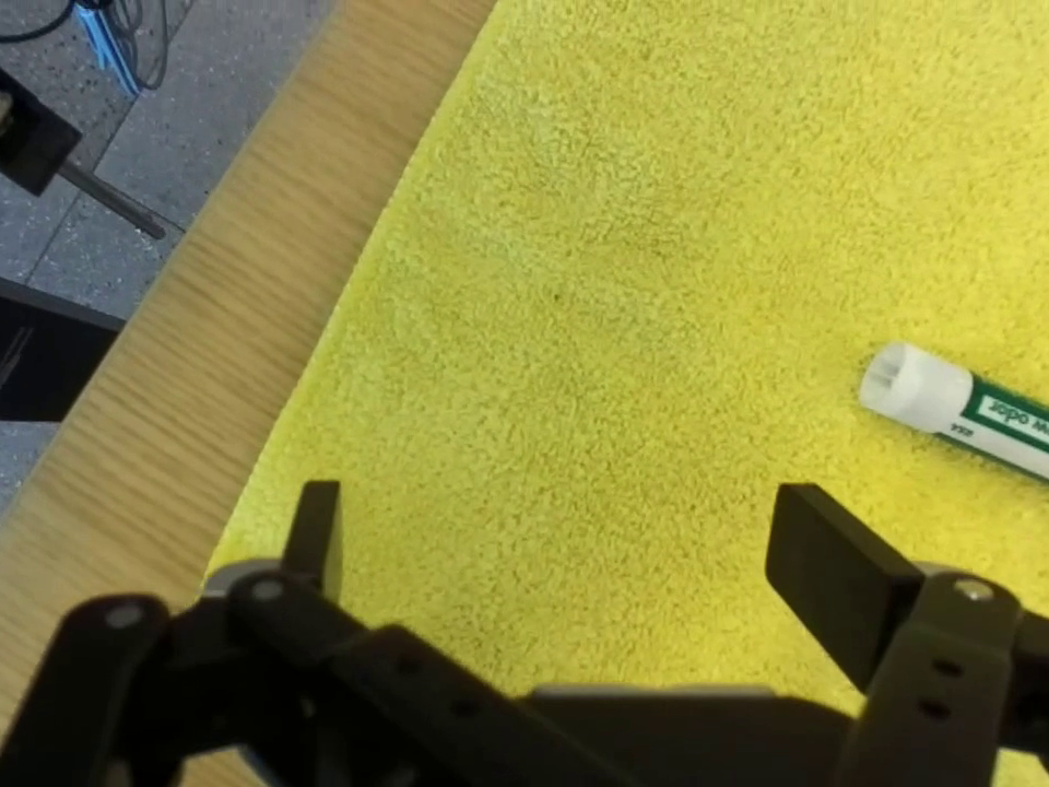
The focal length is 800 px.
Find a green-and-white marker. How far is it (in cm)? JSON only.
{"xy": [921, 389], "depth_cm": 19.3}
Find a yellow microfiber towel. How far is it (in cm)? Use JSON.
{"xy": [732, 189], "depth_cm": 21.1}
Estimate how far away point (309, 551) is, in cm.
12.8
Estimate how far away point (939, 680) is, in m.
0.09
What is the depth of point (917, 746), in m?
0.08
